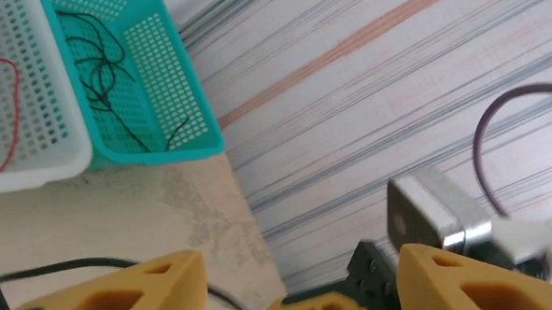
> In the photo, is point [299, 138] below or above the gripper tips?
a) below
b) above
b
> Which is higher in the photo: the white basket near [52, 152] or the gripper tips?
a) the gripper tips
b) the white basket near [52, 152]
b
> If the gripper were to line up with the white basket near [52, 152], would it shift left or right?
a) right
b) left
b
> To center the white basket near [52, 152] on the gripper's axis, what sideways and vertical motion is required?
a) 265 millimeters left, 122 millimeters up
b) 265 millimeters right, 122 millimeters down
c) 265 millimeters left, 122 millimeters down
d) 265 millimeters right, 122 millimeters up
c
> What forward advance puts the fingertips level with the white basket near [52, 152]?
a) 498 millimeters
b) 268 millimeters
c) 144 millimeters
b
